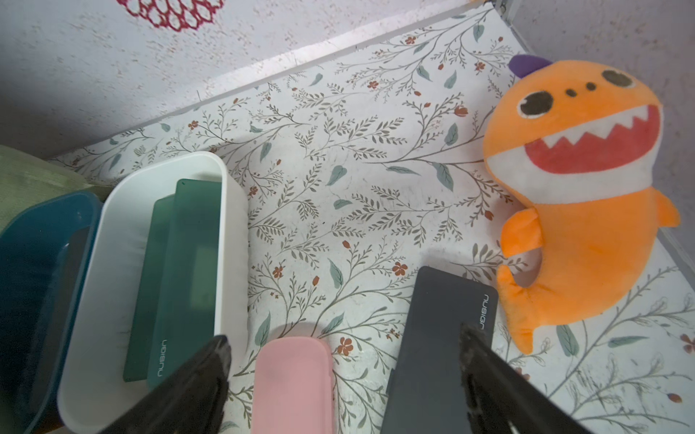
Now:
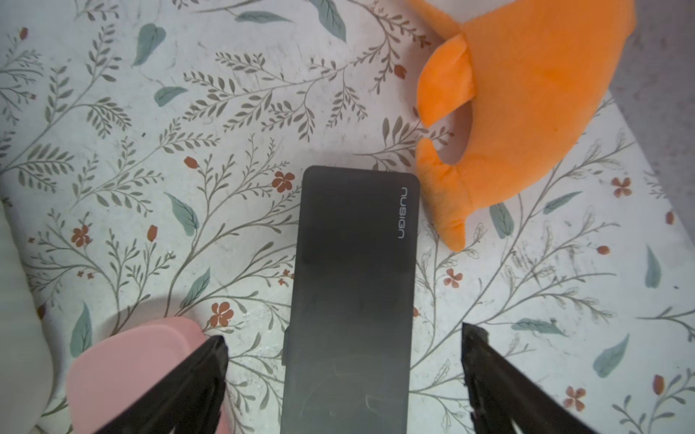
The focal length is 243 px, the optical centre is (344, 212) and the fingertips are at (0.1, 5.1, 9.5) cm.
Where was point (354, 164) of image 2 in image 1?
[450, 269]
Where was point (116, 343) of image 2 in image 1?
[285, 343]
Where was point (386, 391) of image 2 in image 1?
out of view
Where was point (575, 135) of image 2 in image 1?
[620, 291]
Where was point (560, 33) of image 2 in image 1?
[599, 227]
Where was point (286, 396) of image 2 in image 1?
[383, 426]
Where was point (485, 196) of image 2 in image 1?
[549, 317]
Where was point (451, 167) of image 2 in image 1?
[523, 289]
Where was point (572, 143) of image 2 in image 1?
[619, 295]
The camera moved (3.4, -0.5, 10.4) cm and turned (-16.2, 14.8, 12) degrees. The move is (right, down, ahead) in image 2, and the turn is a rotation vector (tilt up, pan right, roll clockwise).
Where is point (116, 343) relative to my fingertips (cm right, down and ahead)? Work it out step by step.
Same point in image 1: (285, 343)
Lens distortion: small
Without the rotation = (285, 343) rotated by (16.2, -14.8, -12) degrees = (246, 286)
Shift in x = 246 - 116 = 130 px
Pixels from centre = 246 - 344 = -98 px
Depth = (focal length * move right - pixels from centre * move ahead) / shift = (243 * 3.4 - (-98) * 10.4) / 130 = (826.2 - (-1019.2)) / 130 = 1845.4 / 130 = 14.2 cm
Right of the camera ~ -13.4 cm
Down from the camera ~ 7.1 cm
Offset = (right, down, depth) - fingertips = (-13.4, 7.1, 14.2) - (0.1, 5.1, 9.5) = (-13.5, 2.0, 4.7) cm
Between the fingers? no
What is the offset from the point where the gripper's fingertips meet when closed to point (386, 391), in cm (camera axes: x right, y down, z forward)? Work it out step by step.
Same point in image 1: out of view, so can't triangulate
Estimated depth ~ 13.5 cm
Right of the camera ~ 2.3 cm
Down from the camera ~ 9.3 cm
Offset = (right, down, depth) - fingertips = (2.3, 9.3, 13.5) - (0.1, 5.1, 9.5) = (2.2, 4.2, 4.0) cm
Between the fingers? no
